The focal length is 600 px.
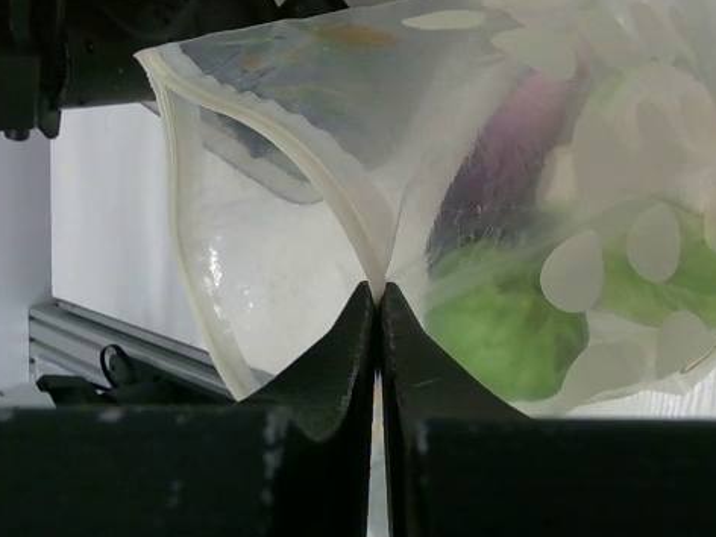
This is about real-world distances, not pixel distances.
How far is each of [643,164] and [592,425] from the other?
11.94 inches

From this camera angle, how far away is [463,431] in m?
0.036

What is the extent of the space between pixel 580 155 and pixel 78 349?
661mm

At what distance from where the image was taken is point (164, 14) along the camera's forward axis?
0.864 feet

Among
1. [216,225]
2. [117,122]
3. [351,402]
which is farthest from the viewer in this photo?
[117,122]

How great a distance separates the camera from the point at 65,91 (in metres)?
0.256

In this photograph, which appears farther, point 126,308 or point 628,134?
point 126,308

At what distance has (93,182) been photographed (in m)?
0.702

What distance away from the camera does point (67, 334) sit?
76.2 centimetres

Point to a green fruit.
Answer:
(501, 336)

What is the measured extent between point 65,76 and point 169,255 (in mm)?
385

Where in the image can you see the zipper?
(316,152)

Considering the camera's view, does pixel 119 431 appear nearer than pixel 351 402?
Yes

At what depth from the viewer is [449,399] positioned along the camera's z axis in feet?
0.275

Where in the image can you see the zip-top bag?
(281,261)

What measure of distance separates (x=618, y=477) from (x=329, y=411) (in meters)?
0.049

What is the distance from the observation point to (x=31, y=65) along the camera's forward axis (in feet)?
0.778

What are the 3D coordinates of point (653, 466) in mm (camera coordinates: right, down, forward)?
(17, 11, 34)

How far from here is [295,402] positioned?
83mm

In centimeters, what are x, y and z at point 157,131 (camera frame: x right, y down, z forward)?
(-20.7, -14.4, 61.9)
